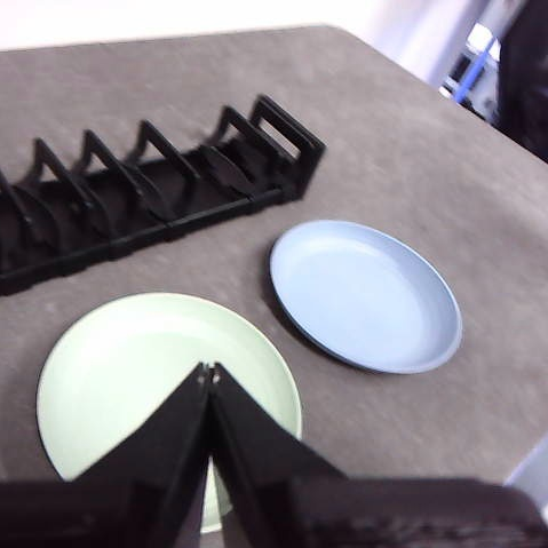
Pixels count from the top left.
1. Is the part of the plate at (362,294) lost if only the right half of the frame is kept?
no
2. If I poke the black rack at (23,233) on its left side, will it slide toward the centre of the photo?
yes
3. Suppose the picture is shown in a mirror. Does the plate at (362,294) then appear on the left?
yes
